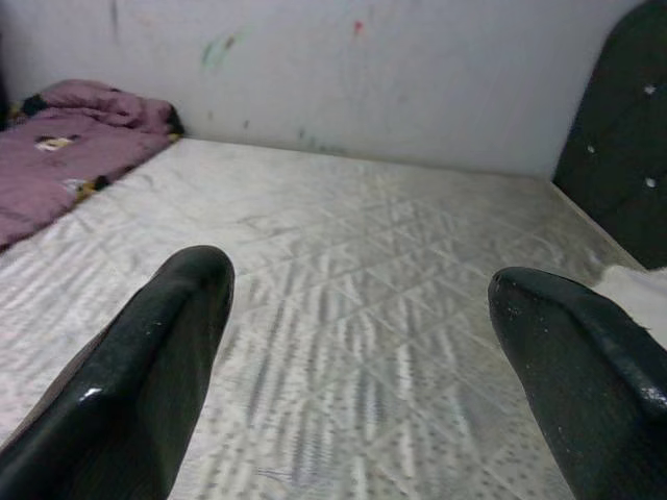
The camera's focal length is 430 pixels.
please estimate depth for the spot at pixel (398, 383)
1) 0.38 m 2) 1.44 m 3) 0.59 m 4) 0.92 m
3)
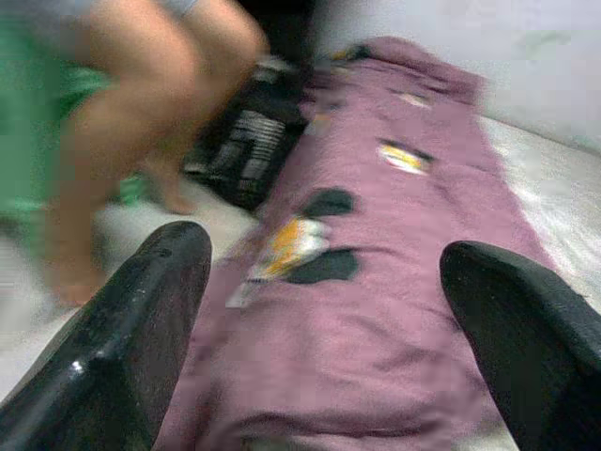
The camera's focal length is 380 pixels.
please estimate depth for the spot at pixel (103, 219)
1) 0.97 m 2) 0.68 m 3) 1.40 m 4) 0.47 m
1)
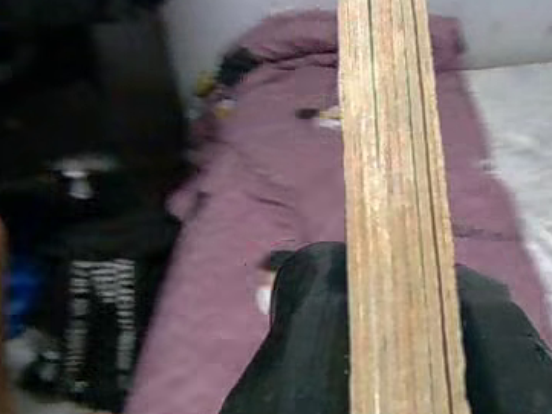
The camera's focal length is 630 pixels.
please estimate depth for the spot at pixel (297, 147)
1) 0.98 m 2) 0.24 m 3) 0.61 m 4) 0.38 m
1)
